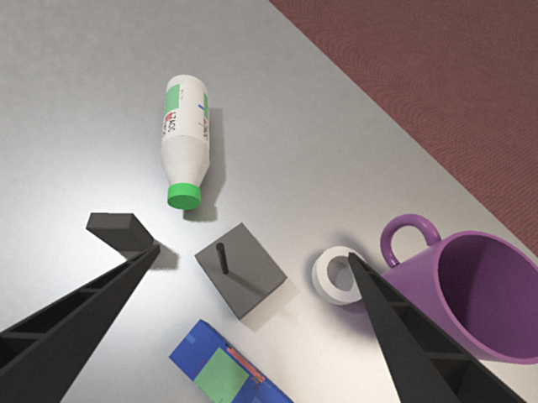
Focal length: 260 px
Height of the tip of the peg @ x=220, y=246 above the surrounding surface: 66 millimeters
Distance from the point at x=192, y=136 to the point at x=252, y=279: 150 millimeters
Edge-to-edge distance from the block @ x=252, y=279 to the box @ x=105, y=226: 45 millimeters
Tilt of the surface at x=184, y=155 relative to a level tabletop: 22°
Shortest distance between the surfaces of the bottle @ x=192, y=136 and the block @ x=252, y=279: 41 millimeters
